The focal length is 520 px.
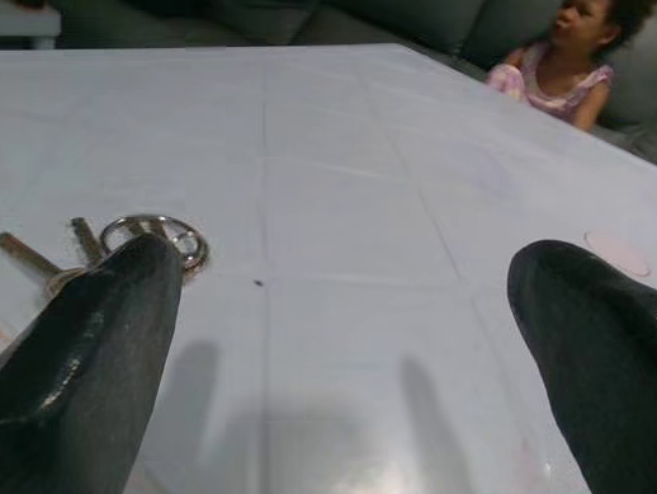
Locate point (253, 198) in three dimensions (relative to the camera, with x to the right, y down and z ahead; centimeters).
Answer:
(-4.2, -2.6, 28.3)

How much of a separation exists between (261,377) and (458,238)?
7.36 inches

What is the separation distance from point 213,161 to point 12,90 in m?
0.123

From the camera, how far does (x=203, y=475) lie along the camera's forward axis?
15.0cm

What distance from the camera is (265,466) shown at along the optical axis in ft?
0.522

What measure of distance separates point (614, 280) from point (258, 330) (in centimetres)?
14.5

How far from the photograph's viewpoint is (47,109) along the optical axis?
285 mm

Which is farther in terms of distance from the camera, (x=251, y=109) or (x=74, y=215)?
(x=251, y=109)

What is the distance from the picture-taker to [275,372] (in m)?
0.190

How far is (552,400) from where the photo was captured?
0.092 metres

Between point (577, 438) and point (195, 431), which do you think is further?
point (195, 431)

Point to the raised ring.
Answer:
(192, 245)

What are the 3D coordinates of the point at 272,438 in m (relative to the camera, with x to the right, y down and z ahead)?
(-0.018, 0.062, 0.168)

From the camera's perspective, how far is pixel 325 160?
0.357 meters

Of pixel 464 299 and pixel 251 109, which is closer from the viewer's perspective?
pixel 464 299

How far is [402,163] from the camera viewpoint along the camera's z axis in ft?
1.319

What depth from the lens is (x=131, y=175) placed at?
260 mm

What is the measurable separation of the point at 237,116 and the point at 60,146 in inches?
5.50
